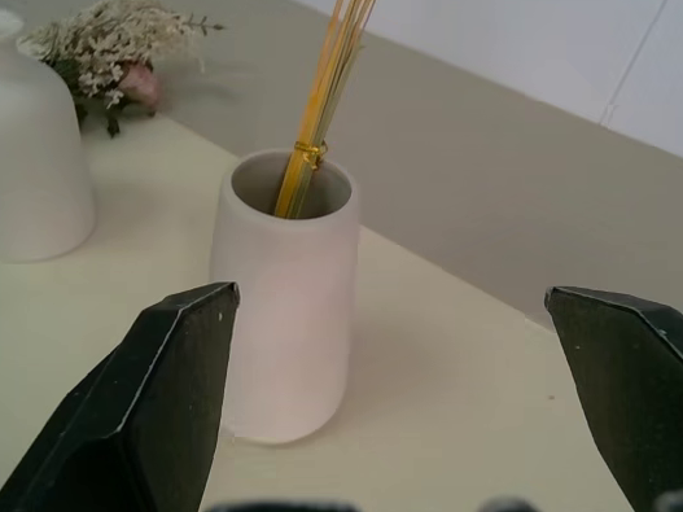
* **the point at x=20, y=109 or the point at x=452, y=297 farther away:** the point at x=452, y=297
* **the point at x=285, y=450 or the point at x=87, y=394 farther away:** the point at x=285, y=450
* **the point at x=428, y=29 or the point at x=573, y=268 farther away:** the point at x=428, y=29
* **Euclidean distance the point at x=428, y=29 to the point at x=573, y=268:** 43.5 cm
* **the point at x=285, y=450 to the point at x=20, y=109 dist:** 23.0 cm
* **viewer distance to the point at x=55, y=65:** 43.7 cm
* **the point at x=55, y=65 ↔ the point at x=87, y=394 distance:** 46.7 cm
